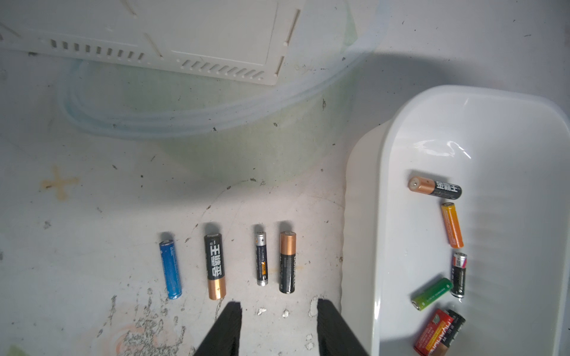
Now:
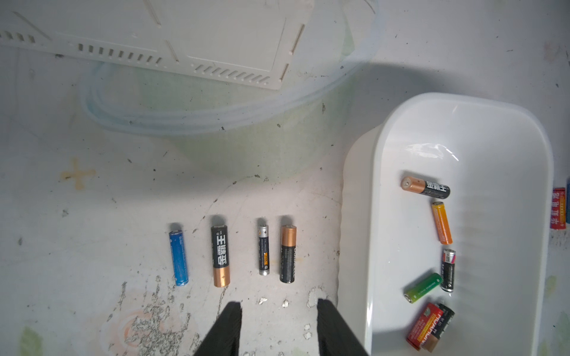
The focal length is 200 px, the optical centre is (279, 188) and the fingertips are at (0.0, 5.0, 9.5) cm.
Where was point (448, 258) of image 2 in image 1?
[459, 262]
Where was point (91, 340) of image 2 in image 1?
out of view
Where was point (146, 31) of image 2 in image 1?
[122, 22]
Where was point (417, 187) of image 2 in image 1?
[426, 188]
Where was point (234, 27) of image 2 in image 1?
[219, 16]
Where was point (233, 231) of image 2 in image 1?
[229, 239]
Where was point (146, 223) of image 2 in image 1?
[135, 233]
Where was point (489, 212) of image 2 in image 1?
[505, 214]
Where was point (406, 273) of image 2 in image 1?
[413, 279]
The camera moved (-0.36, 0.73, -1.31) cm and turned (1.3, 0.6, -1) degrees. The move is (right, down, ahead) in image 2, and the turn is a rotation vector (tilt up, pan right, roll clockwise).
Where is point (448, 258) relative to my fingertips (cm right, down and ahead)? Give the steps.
In image 1: (459, 262)
Lens distortion: small
Corrected for the turn = (459, 262) rotated by (-1.3, -0.6, 1) degrees = (455, 270)
Shift in y = 270 - 258 = 12 px
Pixels from centre = 270 - 188 = 82 px
Depth = (focal length · move down - pixels from centre · move ahead) / shift = (200 · 0.73 - 82 · (-1.31)) / 12 = (146 - (-107.42)) / 12 = 253.42 / 12 = 21.1 cm
Right of the camera ≈ 17.9 cm
Down from the camera ≈ 6.8 cm
Offset = (right, down, depth) - fingertips = (17.9, 6.8, 21.1) - (0.0, 5.0, 9.5) = (17.9, 1.8, 11.6) cm
Between the fingers? no
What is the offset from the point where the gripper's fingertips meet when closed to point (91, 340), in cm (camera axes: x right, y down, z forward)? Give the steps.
In image 1: out of view, so can't triangulate
Depth ≈ 16.7 cm
Right of the camera ≈ -15.8 cm
Down from the camera ≈ 11.9 cm
Offset = (right, down, depth) - fingertips = (-15.8, 11.9, 16.7) - (0.0, 5.0, 9.5) = (-15.8, 6.9, 7.2) cm
Between the fingers? no
